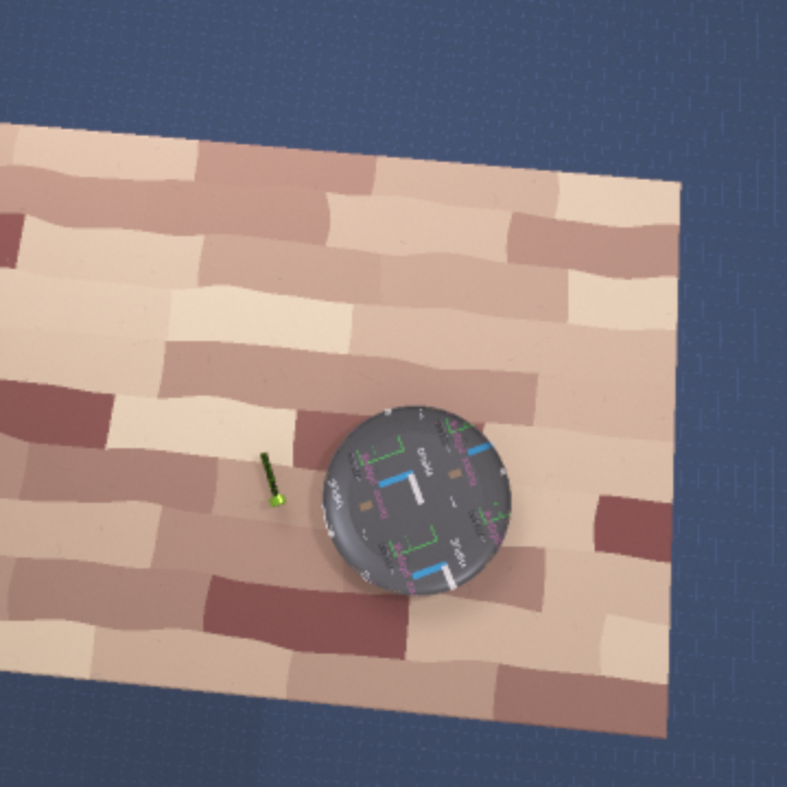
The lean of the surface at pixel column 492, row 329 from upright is 90 deg.
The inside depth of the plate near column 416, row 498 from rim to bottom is 1.2 centimeters.
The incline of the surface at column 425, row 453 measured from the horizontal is 0 deg.
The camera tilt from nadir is 10 deg.
